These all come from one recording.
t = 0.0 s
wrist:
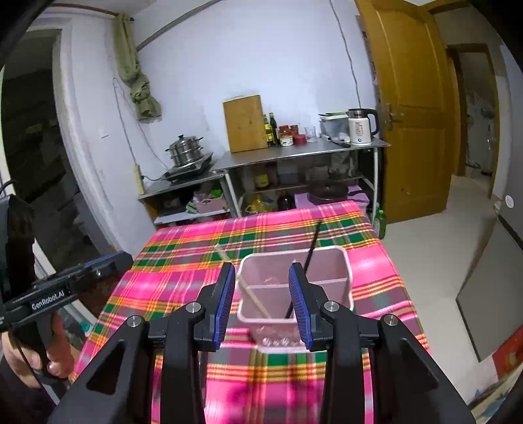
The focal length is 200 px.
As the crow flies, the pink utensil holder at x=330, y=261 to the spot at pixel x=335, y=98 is 1.56 m.
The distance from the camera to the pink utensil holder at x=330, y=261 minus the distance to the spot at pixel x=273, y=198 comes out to -1.47 m.
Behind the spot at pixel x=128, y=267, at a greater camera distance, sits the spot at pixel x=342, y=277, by 0.08 m.
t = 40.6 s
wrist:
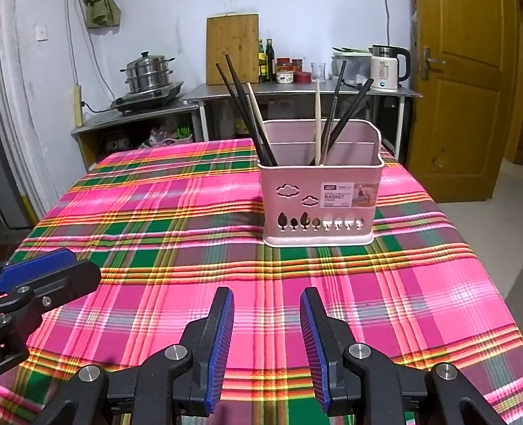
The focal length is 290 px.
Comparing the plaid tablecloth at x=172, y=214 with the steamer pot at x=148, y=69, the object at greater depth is the steamer pot.
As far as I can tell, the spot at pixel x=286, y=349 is 0.25 m from the camera.
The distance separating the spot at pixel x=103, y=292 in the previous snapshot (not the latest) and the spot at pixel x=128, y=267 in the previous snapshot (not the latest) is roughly 1.95 m.
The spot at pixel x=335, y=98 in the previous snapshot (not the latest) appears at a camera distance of 1.33 m.
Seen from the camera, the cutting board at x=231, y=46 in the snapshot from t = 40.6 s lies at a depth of 1.51 m.
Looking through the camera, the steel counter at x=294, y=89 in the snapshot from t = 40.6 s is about 1.34 m away.
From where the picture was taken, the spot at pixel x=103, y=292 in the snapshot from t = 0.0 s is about 1.39 m away.
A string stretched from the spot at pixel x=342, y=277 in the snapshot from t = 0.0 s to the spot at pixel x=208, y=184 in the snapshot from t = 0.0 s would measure 1.27 m.
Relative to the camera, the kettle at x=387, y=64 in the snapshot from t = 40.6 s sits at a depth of 1.18 m.
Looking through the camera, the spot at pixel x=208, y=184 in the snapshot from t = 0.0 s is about 1.38 m away.
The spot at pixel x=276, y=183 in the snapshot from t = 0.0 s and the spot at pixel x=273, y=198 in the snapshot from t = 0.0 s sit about 0.16 m from each other.
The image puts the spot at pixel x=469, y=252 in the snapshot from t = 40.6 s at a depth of 0.32 m.
